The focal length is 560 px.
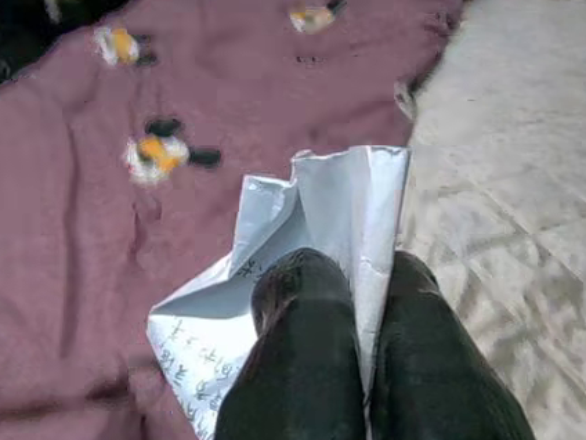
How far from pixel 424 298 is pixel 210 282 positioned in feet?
0.200

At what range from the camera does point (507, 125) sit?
769 mm

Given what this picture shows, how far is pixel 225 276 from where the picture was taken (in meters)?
0.123

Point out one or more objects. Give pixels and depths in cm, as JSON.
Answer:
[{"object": "crumpled white paper", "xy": [326, 215], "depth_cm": 10.3}]

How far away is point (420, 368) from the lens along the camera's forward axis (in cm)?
6.2

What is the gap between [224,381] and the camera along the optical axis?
0.387ft

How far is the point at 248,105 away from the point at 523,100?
39.6cm

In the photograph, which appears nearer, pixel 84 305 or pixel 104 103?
pixel 84 305

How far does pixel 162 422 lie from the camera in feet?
1.341

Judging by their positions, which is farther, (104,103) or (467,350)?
(104,103)

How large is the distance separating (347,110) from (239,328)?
662 mm

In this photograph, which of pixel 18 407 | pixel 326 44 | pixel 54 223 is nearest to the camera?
pixel 18 407

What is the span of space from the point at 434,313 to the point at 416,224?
554 millimetres

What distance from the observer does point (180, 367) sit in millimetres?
121

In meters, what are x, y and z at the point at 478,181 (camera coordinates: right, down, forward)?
(0.221, -0.045, 0.672)

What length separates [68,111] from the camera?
2.623 ft

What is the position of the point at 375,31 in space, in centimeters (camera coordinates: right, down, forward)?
(13.3, -30.5, 93.1)

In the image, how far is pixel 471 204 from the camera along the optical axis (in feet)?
2.096
